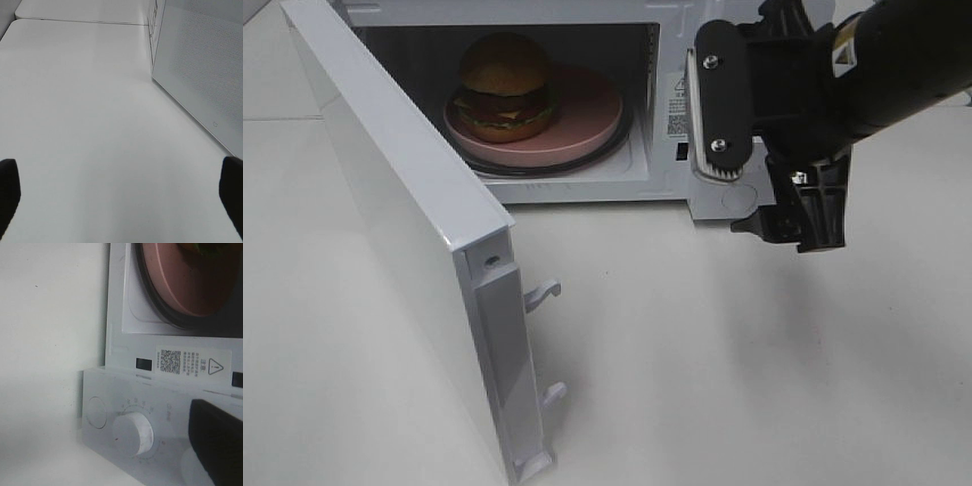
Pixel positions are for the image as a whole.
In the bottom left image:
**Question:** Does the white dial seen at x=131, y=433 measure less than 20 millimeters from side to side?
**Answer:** nope

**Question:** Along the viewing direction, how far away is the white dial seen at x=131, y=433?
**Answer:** 8.8 inches

